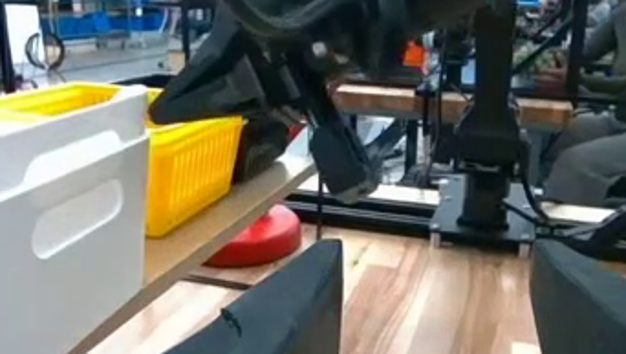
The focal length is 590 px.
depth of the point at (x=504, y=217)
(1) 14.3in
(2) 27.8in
2
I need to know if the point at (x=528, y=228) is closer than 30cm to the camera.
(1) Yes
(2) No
2
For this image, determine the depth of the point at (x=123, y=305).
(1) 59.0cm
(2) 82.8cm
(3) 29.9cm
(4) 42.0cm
3
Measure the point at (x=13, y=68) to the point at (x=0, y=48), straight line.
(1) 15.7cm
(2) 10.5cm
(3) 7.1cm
1
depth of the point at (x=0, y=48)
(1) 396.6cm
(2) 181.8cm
1
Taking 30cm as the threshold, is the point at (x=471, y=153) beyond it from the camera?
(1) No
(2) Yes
2
